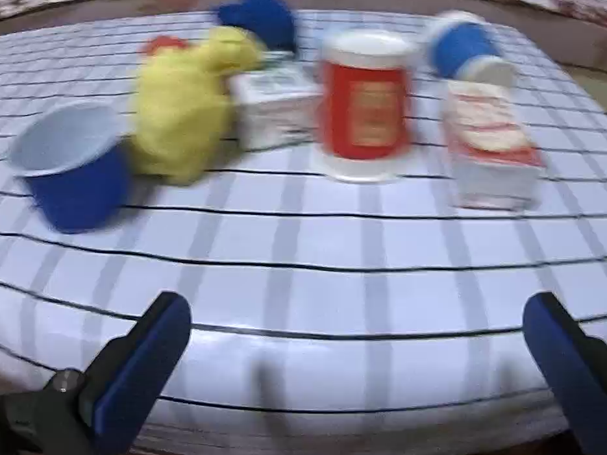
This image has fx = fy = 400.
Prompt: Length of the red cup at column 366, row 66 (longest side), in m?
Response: Somewhere around 0.093m.

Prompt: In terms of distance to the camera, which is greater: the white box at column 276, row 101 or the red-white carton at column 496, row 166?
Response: The farther one is the white box.

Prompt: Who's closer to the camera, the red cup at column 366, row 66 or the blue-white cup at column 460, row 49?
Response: The red cup is nearer.

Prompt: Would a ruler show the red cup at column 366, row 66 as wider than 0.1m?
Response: Nope

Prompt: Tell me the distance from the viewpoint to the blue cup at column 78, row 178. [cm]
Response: 17.0cm from the camera.

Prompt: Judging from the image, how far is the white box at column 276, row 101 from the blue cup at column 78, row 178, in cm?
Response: Roughly 13.1cm in a straight line.

